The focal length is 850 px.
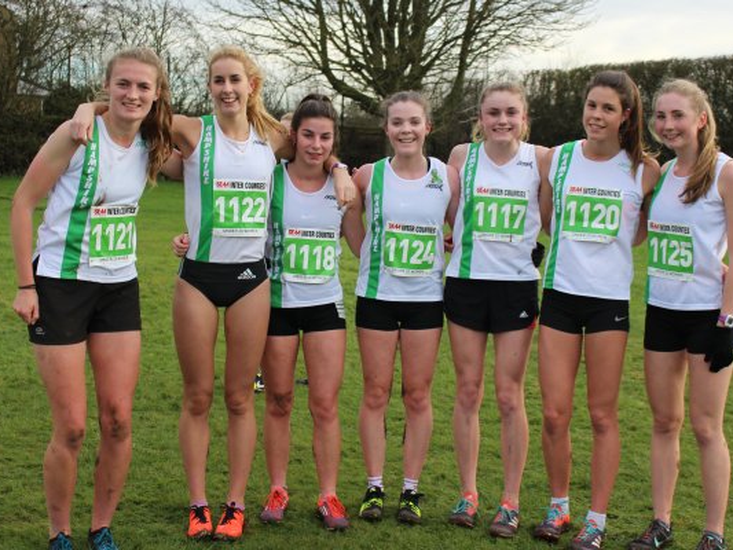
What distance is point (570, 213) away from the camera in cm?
386

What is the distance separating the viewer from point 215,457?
16.3ft

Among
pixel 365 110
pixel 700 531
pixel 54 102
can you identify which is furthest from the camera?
pixel 54 102

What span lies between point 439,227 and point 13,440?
2896 millimetres

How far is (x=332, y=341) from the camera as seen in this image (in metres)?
4.06

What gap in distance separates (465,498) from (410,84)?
1676 cm

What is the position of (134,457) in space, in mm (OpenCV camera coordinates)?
(-1335, 1046, 4887)

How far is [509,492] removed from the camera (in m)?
4.09

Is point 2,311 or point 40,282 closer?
point 40,282

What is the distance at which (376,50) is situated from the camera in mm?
19843

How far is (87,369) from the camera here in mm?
6575

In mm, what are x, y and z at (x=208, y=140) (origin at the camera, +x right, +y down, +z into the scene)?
(-712, -603, 3826)

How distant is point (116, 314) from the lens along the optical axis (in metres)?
3.60

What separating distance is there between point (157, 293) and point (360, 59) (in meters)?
12.1

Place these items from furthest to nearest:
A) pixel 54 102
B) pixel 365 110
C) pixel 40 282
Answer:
pixel 54 102 > pixel 365 110 > pixel 40 282

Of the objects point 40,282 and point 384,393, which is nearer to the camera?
point 40,282

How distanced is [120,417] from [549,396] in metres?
1.92

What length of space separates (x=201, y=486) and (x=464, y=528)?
1.26 meters

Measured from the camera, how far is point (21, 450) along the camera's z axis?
4.90 metres

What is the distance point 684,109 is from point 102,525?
3.13 meters

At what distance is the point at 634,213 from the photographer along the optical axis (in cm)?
386

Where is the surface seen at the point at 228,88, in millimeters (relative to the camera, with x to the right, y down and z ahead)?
(-612, -830, 3787)

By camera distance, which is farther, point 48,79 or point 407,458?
point 48,79
